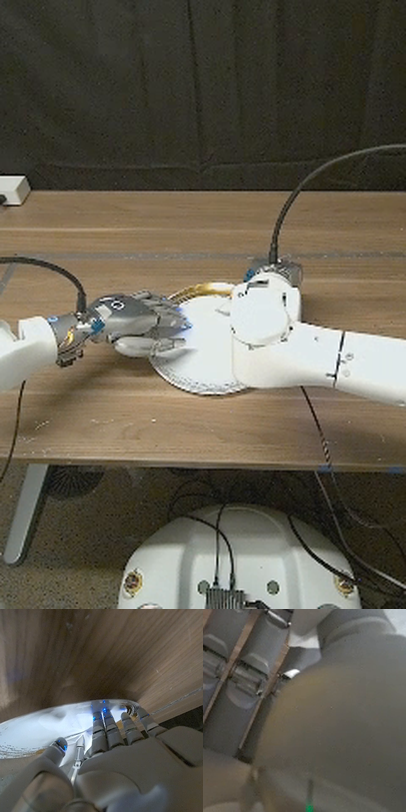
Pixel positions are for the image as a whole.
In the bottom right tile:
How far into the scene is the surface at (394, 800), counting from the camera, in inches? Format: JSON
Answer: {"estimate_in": 2.1}
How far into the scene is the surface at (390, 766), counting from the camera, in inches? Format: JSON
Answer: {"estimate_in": 2.2}
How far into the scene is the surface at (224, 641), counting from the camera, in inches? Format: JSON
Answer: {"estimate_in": 4.0}
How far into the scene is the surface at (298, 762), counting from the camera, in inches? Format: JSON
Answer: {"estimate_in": 2.2}
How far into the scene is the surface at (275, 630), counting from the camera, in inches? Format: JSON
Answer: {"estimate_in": 4.3}
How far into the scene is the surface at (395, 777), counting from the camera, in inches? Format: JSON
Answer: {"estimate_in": 2.2}
